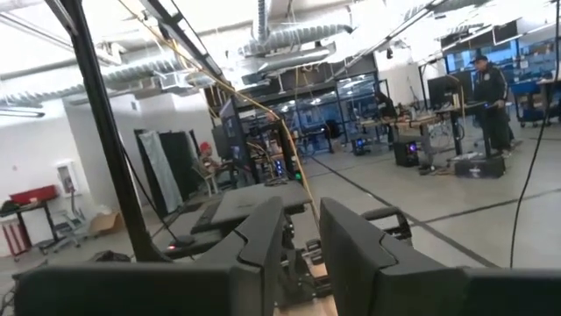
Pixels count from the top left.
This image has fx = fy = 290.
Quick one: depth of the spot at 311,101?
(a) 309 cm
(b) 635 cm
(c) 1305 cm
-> b
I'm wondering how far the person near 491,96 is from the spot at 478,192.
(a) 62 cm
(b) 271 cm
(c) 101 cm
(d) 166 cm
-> d
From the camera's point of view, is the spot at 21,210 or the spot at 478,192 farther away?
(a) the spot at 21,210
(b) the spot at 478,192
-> a
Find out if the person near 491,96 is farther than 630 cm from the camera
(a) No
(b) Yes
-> a
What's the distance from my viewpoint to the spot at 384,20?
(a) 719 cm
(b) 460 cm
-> b
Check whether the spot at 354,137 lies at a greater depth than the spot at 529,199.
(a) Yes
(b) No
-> a
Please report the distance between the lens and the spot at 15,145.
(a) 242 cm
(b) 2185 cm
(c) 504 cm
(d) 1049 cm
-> c
